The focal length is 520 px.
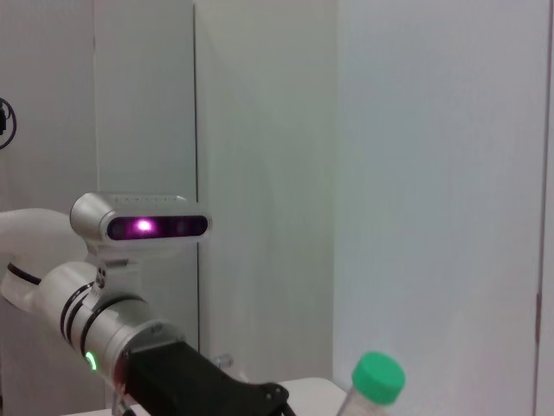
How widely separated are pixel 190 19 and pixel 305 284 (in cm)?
135.0

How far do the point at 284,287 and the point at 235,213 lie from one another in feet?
1.52

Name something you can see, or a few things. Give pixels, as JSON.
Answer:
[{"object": "cap", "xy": [379, 378]}]

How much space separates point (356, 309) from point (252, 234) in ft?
2.86

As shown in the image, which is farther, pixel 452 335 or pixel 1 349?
pixel 1 349

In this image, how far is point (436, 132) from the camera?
65.9 centimetres

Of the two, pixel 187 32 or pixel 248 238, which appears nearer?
pixel 248 238

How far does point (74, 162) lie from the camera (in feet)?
6.88

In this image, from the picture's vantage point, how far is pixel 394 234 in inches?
29.31

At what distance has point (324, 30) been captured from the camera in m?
1.24

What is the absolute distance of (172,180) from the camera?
2.22 metres

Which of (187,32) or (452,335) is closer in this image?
(452,335)

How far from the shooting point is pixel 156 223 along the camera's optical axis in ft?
1.17

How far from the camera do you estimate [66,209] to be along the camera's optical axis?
2.09m

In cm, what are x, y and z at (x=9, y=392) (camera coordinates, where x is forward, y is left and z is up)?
(205.8, 106.2, -71.1)

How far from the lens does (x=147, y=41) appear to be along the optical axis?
6.969 ft

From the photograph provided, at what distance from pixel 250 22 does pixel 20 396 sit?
166.6 cm

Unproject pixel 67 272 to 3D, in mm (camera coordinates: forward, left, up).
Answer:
(437, 178, -52)
